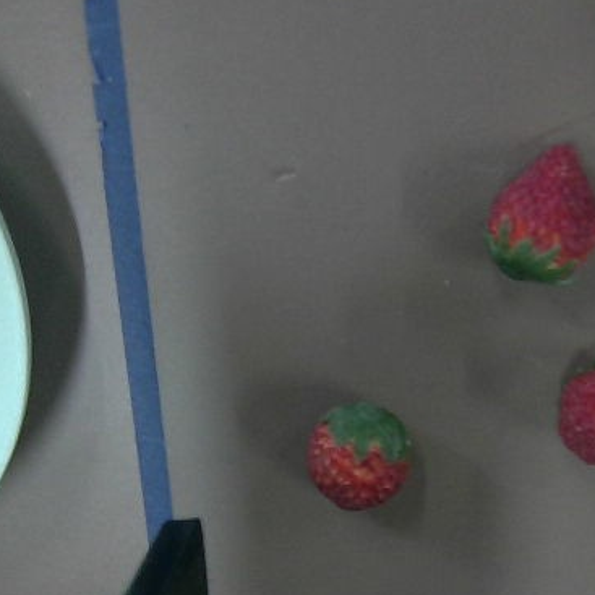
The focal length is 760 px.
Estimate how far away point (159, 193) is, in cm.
22.8
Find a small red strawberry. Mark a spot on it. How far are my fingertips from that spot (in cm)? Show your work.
Where the fingertips would meet: at (420, 540), depth ≈ 15.9 cm
Small red strawberry: at (545, 221), depth ≈ 20.0 cm
Ahead = object depth − fingertip depth = 20.0 − 15.9 = 4.1 cm
Right of the fingertips ≈ 3.6 cm
Down from the fingertips ≈ -7.4 cm
Distance = √(ahead² + right² + down²) = √(4.1² + 3.6² + (-7.4)²) = 9.2 cm
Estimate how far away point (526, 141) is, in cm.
22.0
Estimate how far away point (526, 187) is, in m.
0.20
